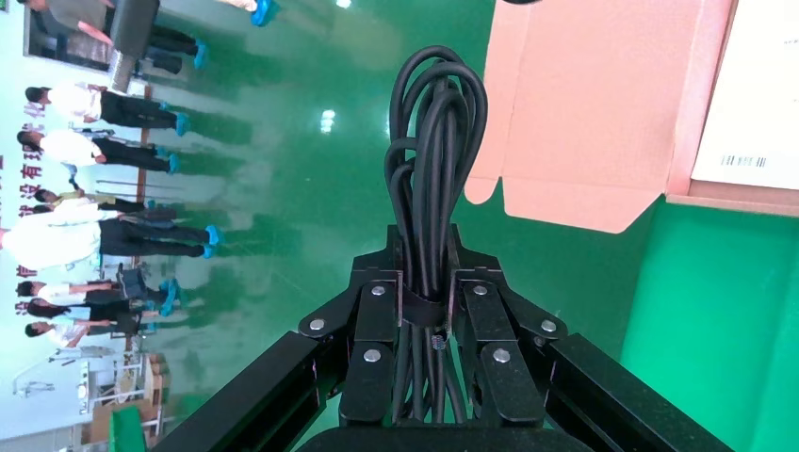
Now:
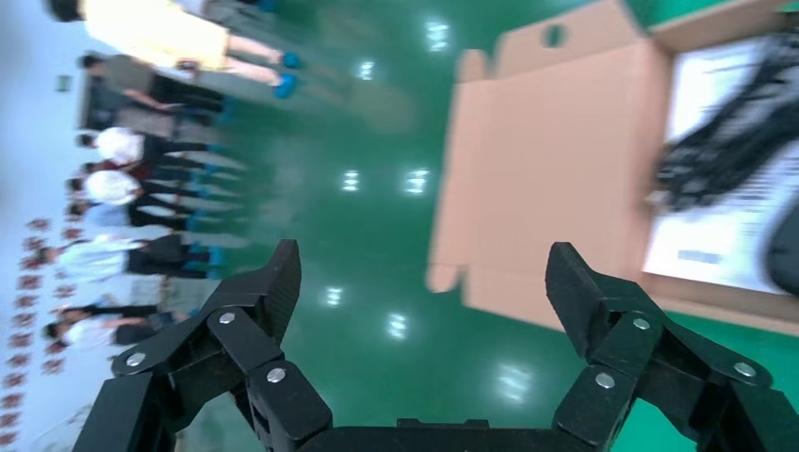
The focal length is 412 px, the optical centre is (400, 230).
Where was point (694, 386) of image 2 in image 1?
on the gripper
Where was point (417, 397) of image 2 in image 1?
hidden
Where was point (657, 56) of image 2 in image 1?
out of view
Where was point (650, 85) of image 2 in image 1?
out of view
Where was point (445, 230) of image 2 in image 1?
hidden
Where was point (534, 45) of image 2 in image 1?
out of view
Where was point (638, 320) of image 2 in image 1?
on the gripper
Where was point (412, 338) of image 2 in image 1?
hidden
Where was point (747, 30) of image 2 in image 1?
out of view
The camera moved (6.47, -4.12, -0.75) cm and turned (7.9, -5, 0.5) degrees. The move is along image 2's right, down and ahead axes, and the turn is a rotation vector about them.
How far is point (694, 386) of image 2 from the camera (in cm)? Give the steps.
In image 1: it moves with the camera, so can't triangulate
Depth ≈ 9.7 cm
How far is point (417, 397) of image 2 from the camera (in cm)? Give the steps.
In image 1: hidden, so can't triangulate
Depth ≈ 64.9 cm
